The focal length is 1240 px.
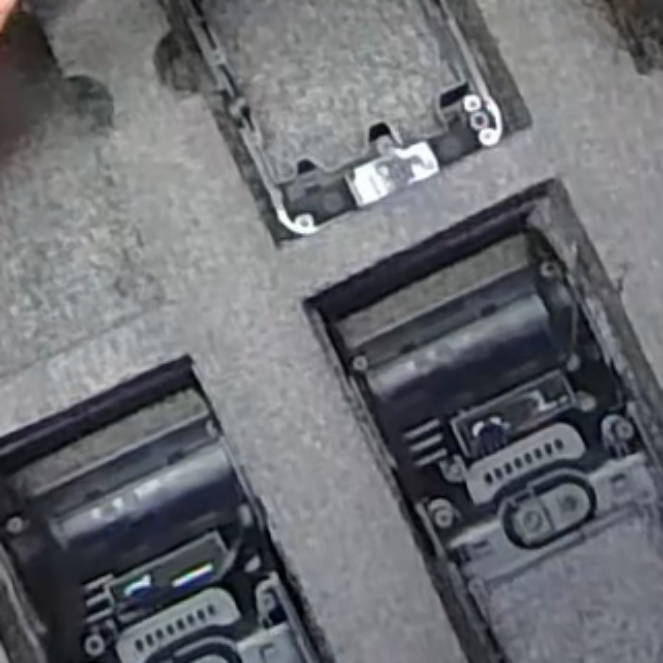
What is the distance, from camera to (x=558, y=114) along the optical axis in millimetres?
352

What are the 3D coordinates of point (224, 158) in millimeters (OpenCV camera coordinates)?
(-30, -49, 353)

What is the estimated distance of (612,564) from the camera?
37.2cm

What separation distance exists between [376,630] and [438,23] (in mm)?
180

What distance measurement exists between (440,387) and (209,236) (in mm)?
105

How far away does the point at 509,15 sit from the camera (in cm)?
35.1

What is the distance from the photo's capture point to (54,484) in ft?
1.38

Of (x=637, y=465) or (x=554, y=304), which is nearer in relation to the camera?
(x=637, y=465)

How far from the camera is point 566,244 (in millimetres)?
373

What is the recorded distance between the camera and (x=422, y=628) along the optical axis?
1.142 feet

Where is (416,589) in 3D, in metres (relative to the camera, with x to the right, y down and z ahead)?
(0.024, 0.072, 0.349)

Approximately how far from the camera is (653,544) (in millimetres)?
373

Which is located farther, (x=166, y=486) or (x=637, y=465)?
(x=166, y=486)

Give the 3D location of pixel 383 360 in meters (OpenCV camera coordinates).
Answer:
(0.017, 0.010, 0.419)

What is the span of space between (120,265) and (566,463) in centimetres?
14.7

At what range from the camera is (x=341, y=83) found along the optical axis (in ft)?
1.24

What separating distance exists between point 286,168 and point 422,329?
8.0cm

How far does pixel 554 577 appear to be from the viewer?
14.65 inches

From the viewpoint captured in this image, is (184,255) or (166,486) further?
(166,486)

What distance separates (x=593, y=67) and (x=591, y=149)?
2.4 cm

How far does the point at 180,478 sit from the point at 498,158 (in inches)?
6.04
